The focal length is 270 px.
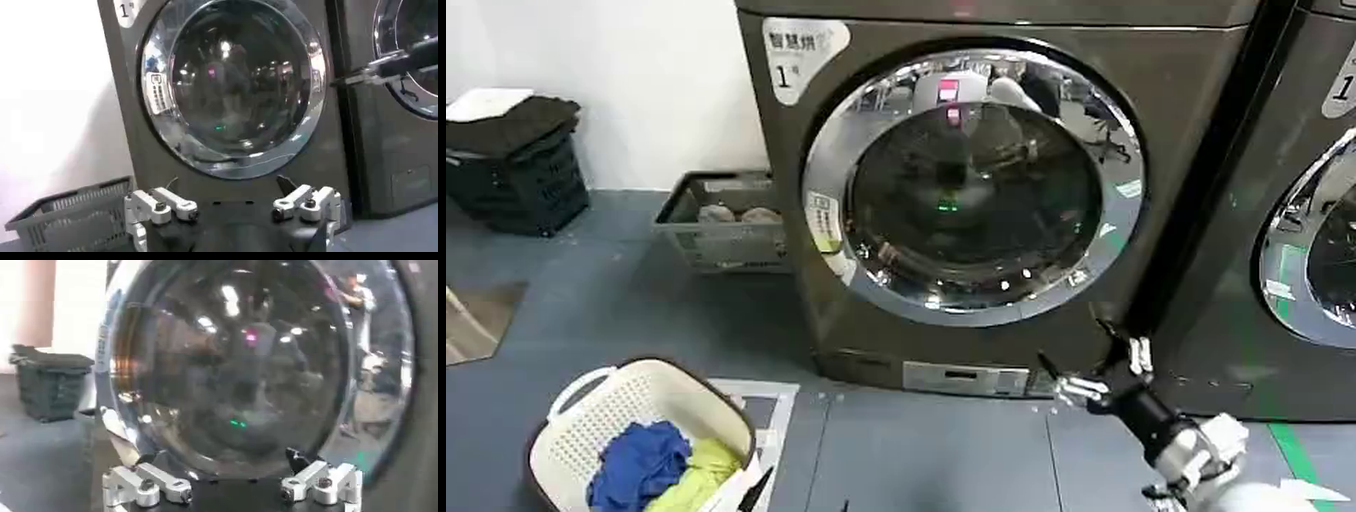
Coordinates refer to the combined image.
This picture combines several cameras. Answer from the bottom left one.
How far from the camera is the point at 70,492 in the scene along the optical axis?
96.2 cm

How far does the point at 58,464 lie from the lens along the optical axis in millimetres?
1158

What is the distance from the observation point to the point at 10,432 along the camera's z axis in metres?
1.40

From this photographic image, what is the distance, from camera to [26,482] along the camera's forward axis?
978 mm

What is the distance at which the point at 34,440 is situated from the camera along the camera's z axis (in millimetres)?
1360

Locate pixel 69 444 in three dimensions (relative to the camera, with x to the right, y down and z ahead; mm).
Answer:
(-773, 304, 1383)

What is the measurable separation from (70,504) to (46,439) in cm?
65.8

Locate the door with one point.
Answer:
[229, 358]

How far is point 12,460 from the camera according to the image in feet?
3.69

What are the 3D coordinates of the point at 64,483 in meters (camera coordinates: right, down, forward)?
(-0.590, 0.373, 1.011)

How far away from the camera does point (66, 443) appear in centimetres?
137.6

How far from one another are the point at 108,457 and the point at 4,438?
1053 mm

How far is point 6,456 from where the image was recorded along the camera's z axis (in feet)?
3.75
